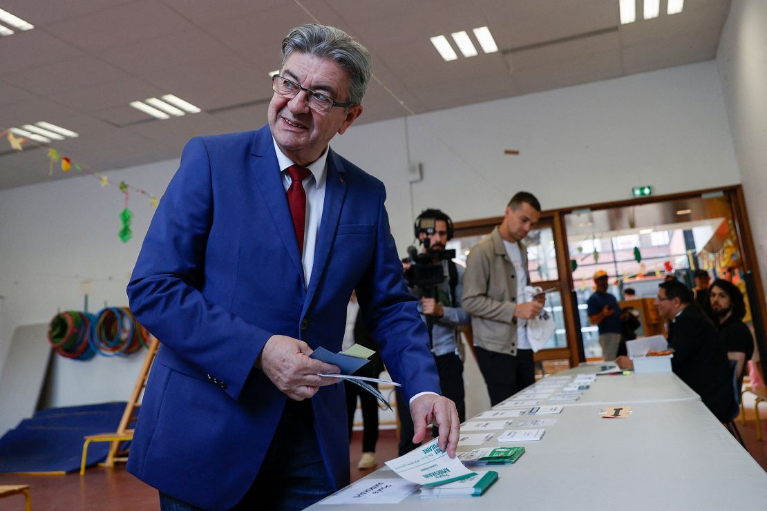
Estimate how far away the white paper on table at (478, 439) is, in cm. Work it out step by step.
Opposite edges: (459, 439), (491, 438)
Physical size ≈ 6.9 cm
Size in the image = √((491 - 459)² + (439 - 438)²) = 32 px
Focal length ≈ 620 px
Depth = focal length · physical size / size in the image = 620 · 6.9 / 32 = 133.7 cm
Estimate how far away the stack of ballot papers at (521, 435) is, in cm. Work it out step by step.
Opposite edges: (498, 437), (544, 434)
Physical size ≈ 9.8 cm
Size in the image = √((544 - 498)² + (437 - 434)²) = 46 px
Depth = focal length · physical size / size in the image = 620 · 9.8 / 46 = 132.1 cm
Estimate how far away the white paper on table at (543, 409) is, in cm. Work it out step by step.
Opposite edges: (528, 411), (562, 409)
Physical size ≈ 9.6 cm
Size in the image = √((562 - 528)² + (411 - 409)²) = 34 px
Depth = focal length · physical size / size in the image = 620 · 9.6 / 34 = 175.1 cm
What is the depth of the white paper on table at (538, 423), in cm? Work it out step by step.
Opposite edges: (516, 424), (555, 422)
Physical size ≈ 9.6 cm
Size in the image = √((555 - 516)² + (424 - 422)²) = 39 px
Depth = focal length · physical size / size in the image = 620 · 9.6 / 39 = 152.6 cm
